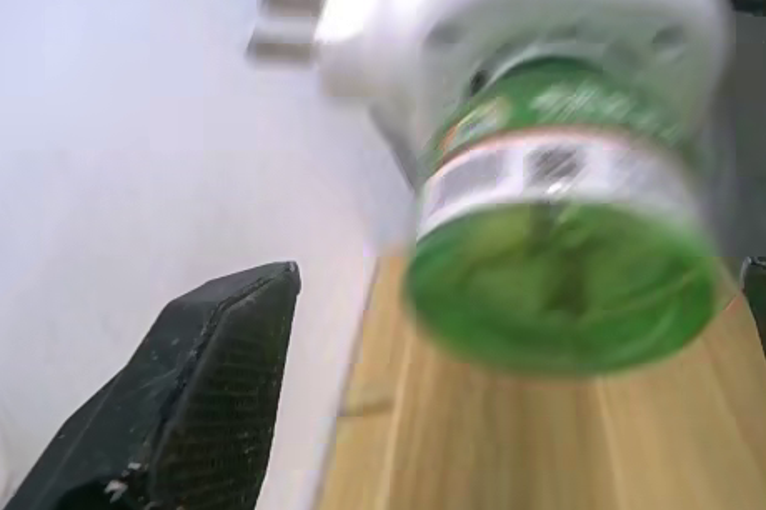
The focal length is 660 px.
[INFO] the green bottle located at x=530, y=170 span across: 4.0 centimeters
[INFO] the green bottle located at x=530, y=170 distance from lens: 8.8 centimeters
